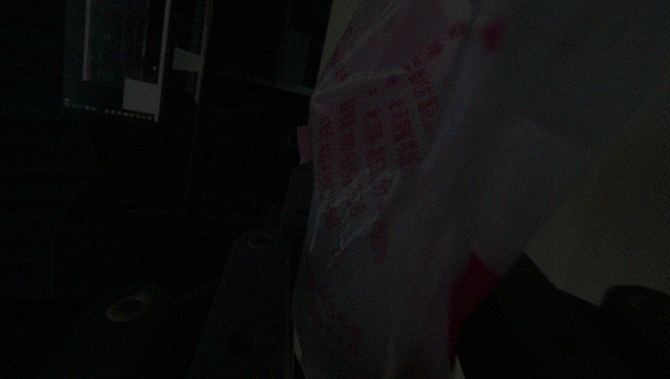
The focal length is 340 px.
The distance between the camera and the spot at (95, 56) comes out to 5.8 feet.
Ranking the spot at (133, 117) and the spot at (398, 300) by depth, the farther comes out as the spot at (133, 117).
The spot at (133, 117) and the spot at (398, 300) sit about 7.2 feet from each other.
